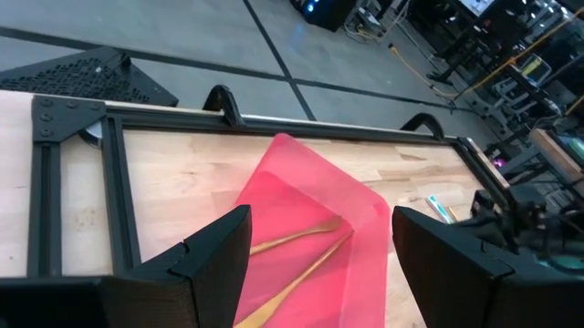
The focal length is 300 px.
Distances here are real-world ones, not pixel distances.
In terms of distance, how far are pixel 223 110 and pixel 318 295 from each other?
26.9 cm

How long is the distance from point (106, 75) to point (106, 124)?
0.47 m

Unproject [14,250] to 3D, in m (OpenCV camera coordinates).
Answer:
(-0.217, 0.064, 0.226)

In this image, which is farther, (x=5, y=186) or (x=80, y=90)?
(x=80, y=90)

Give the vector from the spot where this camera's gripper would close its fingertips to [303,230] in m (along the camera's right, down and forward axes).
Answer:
(0.001, 0.062, 0.271)

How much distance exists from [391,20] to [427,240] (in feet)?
14.39

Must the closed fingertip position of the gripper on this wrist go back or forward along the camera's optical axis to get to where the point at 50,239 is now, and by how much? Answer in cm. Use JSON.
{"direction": "forward", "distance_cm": 12.2}

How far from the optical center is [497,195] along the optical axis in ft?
2.47

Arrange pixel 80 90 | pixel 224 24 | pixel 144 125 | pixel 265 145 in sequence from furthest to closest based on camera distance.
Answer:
1. pixel 224 24
2. pixel 80 90
3. pixel 265 145
4. pixel 144 125

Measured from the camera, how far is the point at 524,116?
330.1 cm

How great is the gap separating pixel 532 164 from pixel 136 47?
101.52 inches

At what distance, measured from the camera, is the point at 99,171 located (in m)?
0.29

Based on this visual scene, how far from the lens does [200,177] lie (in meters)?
0.35

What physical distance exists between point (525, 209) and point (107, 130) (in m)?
0.52

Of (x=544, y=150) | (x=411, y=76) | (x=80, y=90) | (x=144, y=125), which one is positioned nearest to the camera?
(x=144, y=125)

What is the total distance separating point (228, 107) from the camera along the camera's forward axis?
1.334 ft

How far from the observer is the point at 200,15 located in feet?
6.61

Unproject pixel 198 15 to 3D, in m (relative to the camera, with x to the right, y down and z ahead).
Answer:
(-0.661, -1.041, 2.009)

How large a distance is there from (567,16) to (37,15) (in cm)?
450.6

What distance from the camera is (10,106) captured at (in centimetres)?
28.5

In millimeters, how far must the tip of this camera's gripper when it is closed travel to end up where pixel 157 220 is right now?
241

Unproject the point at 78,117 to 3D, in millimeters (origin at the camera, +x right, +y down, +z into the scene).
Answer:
(-217, -49, 294)

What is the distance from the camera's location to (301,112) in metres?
1.93

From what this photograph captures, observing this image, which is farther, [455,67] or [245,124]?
[455,67]

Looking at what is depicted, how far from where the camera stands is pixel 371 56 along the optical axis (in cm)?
322.7

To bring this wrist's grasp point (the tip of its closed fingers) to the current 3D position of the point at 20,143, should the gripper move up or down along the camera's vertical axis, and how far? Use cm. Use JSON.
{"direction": "up", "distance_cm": 4.1}

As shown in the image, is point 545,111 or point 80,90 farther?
point 545,111
